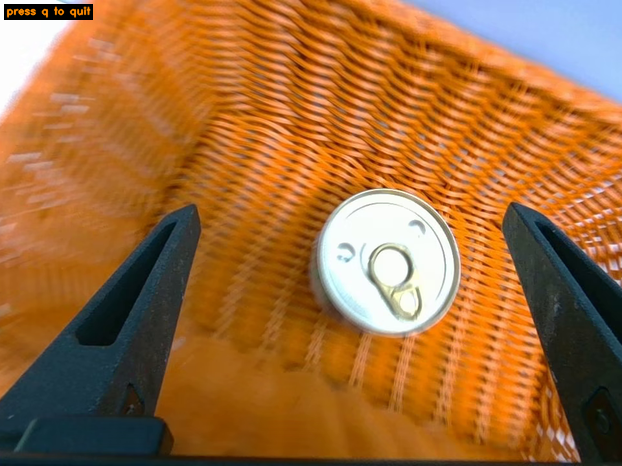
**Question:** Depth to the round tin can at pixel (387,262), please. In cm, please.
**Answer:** approximately 18.9 centimetres

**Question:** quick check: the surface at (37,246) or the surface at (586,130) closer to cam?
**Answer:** the surface at (37,246)

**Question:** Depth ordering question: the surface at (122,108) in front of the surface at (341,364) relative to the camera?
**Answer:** yes

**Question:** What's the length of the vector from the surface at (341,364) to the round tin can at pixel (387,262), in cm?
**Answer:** approximately 6.0 centimetres

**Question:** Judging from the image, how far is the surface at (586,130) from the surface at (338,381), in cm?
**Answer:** approximately 16.8 centimetres

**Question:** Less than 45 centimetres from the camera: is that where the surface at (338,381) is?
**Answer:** yes

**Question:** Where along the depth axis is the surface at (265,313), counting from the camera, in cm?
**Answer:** approximately 21.2 centimetres

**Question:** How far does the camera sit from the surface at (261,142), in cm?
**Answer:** approximately 23.7 centimetres

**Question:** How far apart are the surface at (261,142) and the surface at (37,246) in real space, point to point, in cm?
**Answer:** approximately 12.5 centimetres

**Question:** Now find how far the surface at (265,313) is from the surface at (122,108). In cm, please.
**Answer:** approximately 11.4 centimetres

